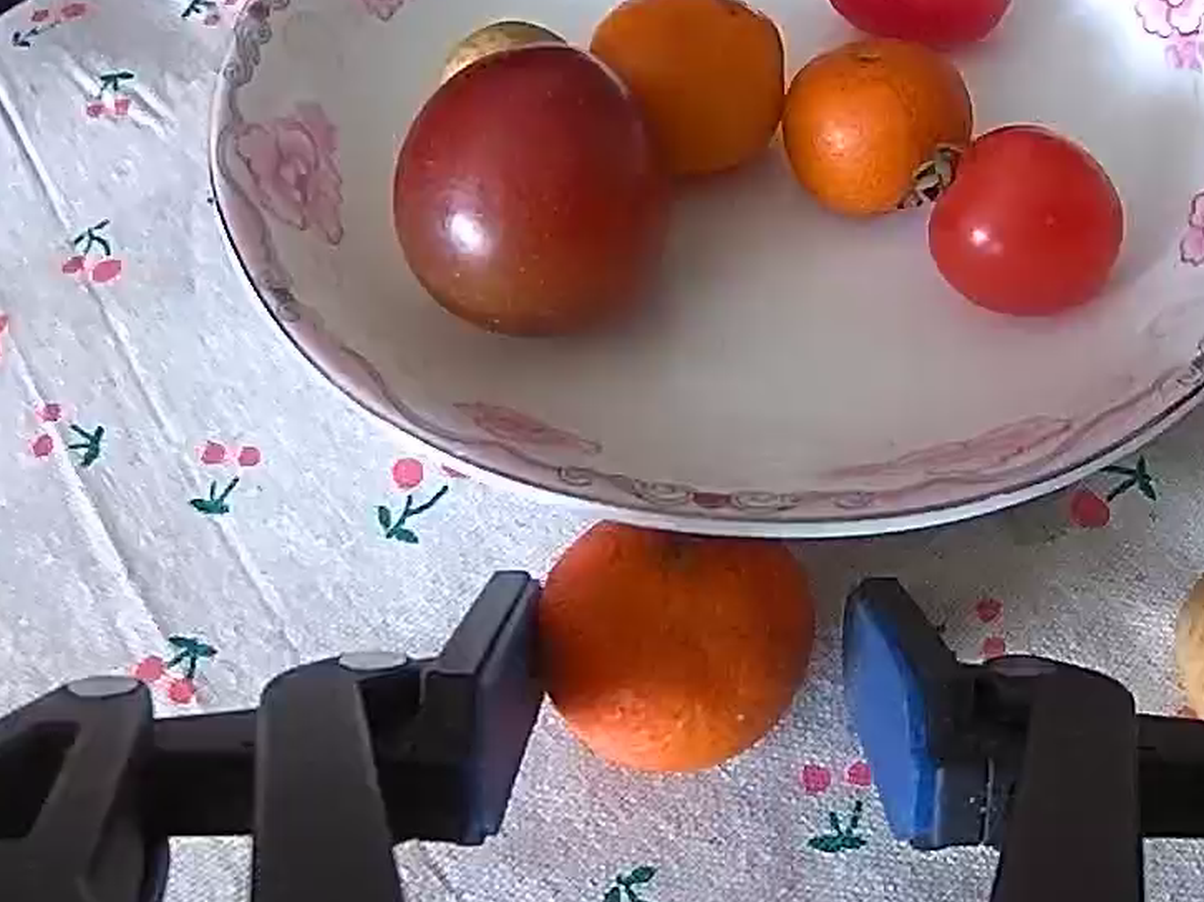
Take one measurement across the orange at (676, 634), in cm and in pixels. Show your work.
Physical size ≈ 2.9 cm
Endpoints: (659, 773), (689, 538)
Size in pixels = √((689 − 659)² + (773 − 538)²) = 237 px
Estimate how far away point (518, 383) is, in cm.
17.1
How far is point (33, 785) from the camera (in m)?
0.078
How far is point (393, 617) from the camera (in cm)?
16.7
